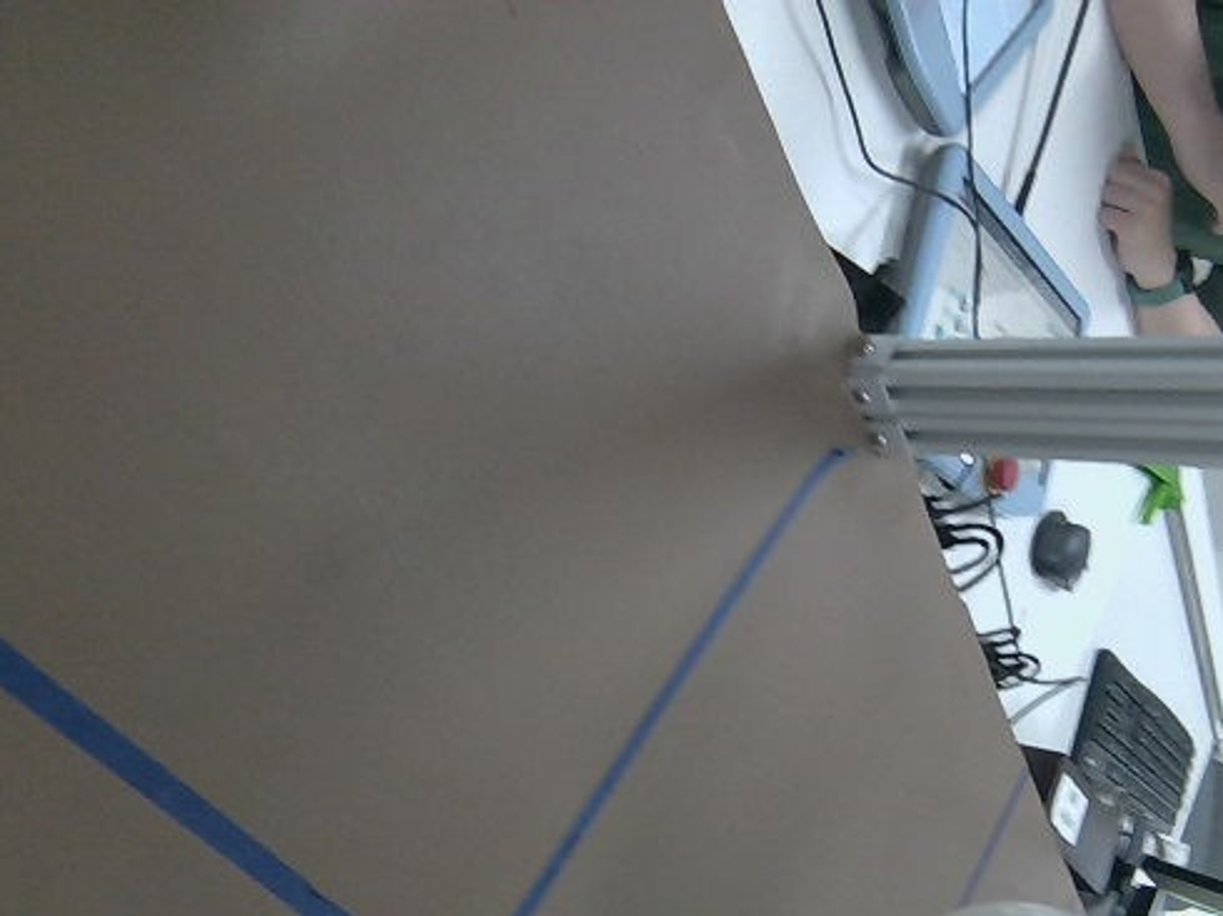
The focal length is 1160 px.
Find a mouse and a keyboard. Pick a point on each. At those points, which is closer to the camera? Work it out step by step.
Mouse: pixel (1059, 555), depth ≈ 112.8 cm
Keyboard: pixel (1131, 747), depth ≈ 140.3 cm
Depths: 112.8 < 140.3
Answer: mouse
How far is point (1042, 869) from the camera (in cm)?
98.9
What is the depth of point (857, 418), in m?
0.647
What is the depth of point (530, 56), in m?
0.440
